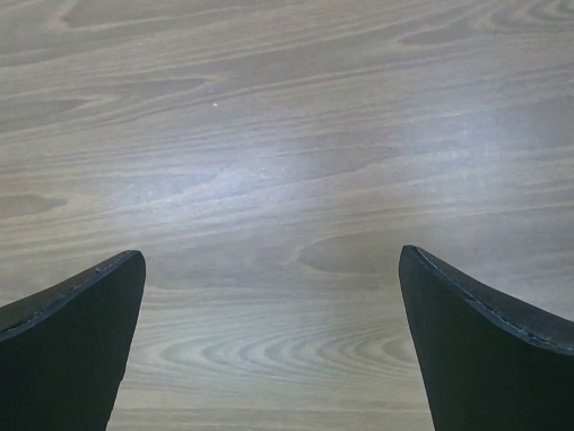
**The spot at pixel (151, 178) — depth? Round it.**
Roughly 14 inches from the viewpoint.

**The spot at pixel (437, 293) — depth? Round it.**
Roughly 4 inches from the viewpoint.

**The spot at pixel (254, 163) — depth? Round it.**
Roughly 13 inches from the viewpoint.

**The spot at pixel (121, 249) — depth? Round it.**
Roughly 14 inches from the viewpoint.

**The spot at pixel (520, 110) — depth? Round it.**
Roughly 11 inches from the viewpoint.

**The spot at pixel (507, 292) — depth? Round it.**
Roughly 12 inches from the viewpoint.

